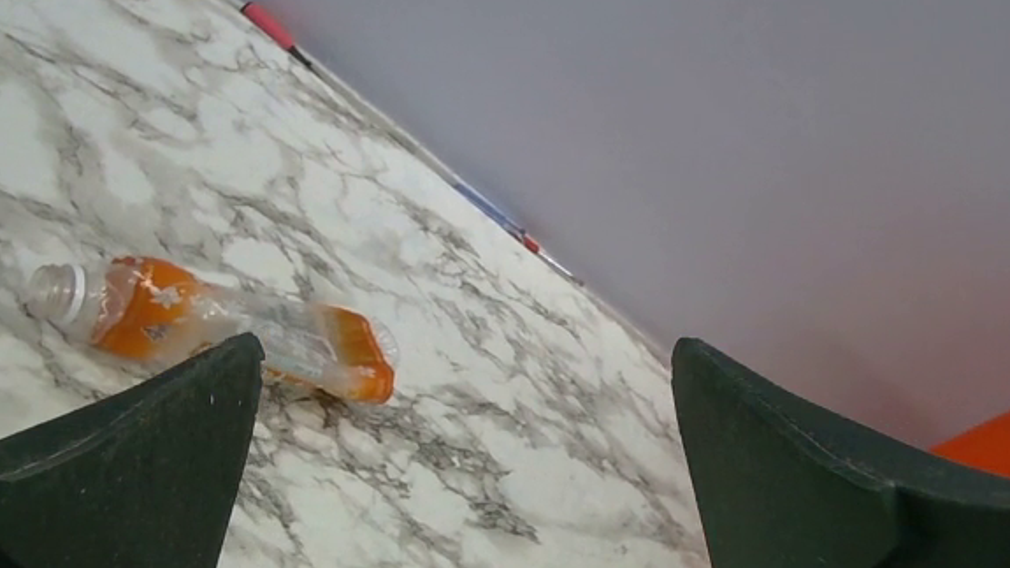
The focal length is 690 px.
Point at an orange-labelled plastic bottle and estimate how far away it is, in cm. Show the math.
Location: (143, 310)
Edge pixels: (31, 278), (392, 376)
Size in the image = √((392 − 31)² + (376 − 278)²) = 374 px
Actual size ≈ 20.6 cm
Distance from the camera = focal length × actual size / size in the image = 690 × 20.6 / 374 = 38.0 cm
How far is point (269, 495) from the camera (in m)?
0.397
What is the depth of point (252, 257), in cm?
48.7
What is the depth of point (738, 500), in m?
0.110
